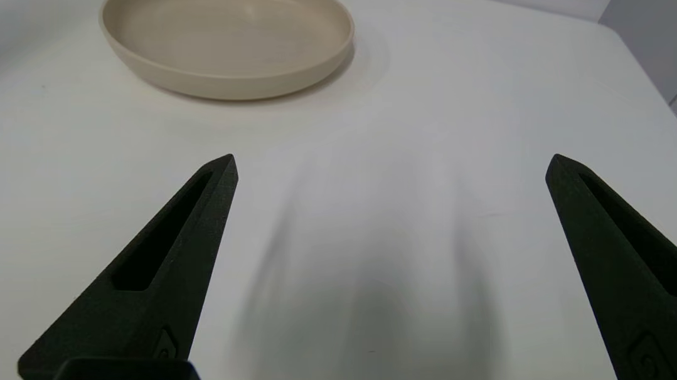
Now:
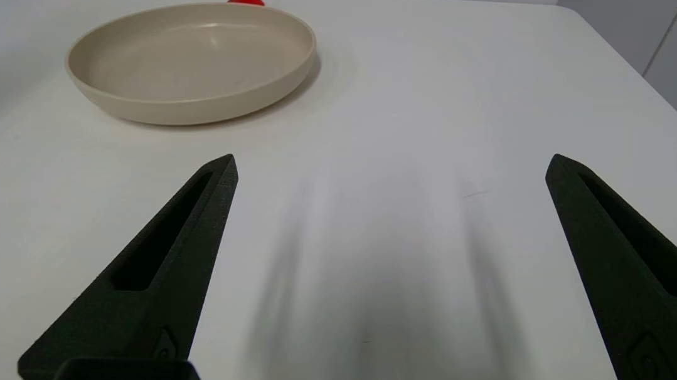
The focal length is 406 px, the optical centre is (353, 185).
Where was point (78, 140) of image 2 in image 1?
[104, 97]
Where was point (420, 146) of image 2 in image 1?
[438, 156]
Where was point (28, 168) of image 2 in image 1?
[52, 119]
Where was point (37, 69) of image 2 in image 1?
[71, 15]
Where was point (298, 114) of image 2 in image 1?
[322, 103]
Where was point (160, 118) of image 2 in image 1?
[187, 88]
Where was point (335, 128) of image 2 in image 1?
[357, 124]
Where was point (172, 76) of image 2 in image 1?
[203, 43]
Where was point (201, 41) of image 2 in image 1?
[236, 10]
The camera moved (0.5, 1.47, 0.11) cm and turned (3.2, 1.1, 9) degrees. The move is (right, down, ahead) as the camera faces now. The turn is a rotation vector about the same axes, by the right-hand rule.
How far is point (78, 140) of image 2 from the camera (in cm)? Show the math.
Match in image 1: (104, 97)
Lens distortion: small
With the camera's turn undone = (104, 97) rotated by (-3.2, -1.1, -9) degrees = (86, 160)
Shift in y = 160 - 140 = 20 px
Pixels from centre = 160 - 185 = -25 px
Depth = (focal length * move down - pixels from centre * move ahead) / shift = (406 * 1.47 - (-25) * 0.11) / 20 = (596.82 - (-2.75)) / 20 = 599.57 / 20 = 30.0 cm
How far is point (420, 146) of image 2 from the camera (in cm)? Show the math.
Match in image 1: (438, 156)
Lens distortion: small
With the camera's turn undone = (438, 156) rotated by (-3.2, -1.1, -9) degrees = (426, 166)
Shift in y = 166 - 146 = 20 px
Pixels from centre = 166 - 185 = -19 px
Depth = (focal length * move down - pixels from centre * move ahead) / shift = (406 * 1.47 - (-19) * 0.11) / 20 = (596.82 - (-2.09)) / 20 = 598.91 / 20 = 29.9 cm
